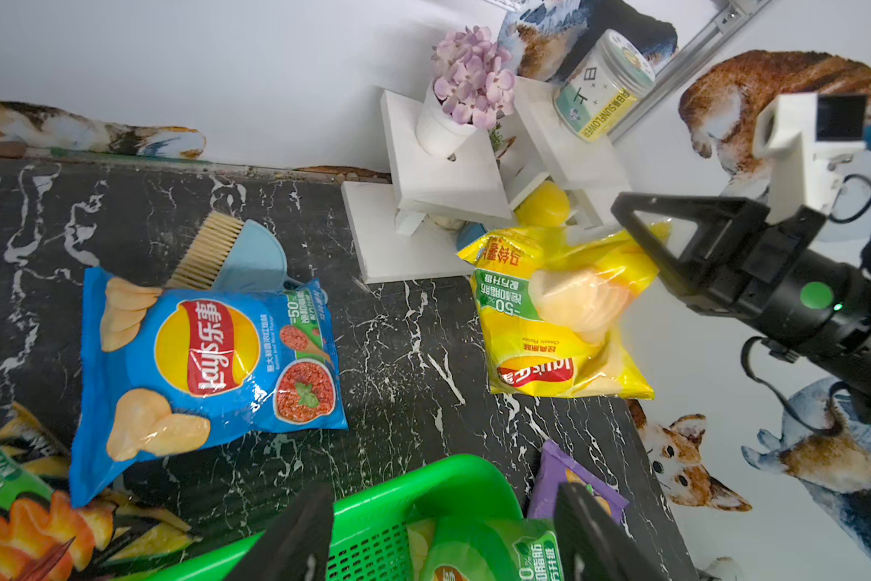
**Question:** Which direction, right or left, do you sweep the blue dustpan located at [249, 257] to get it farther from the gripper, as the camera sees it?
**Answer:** left

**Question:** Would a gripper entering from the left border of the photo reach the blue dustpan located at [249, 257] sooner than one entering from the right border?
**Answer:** yes

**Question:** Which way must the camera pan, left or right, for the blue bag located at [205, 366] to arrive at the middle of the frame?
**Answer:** left

